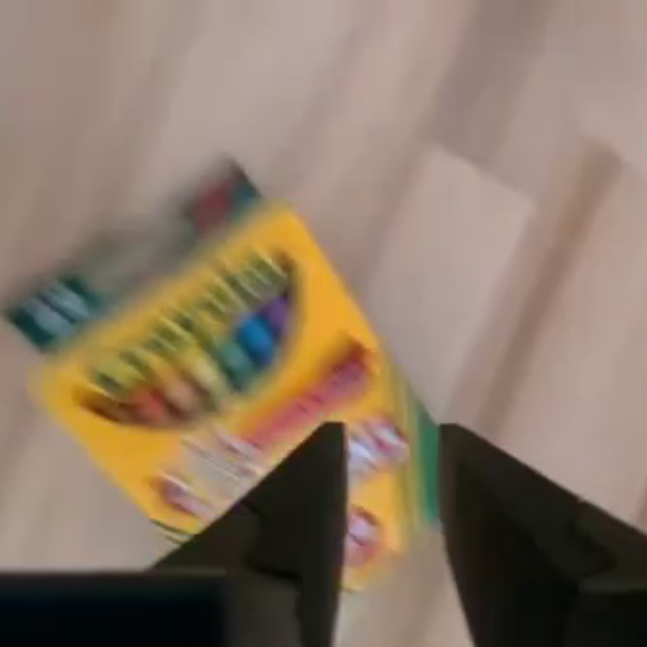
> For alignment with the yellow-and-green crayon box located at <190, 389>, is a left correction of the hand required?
Yes
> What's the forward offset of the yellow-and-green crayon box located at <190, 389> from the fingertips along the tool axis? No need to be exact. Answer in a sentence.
The axial distance from the jaws to the yellow-and-green crayon box located at <190, 389> is 4 cm.
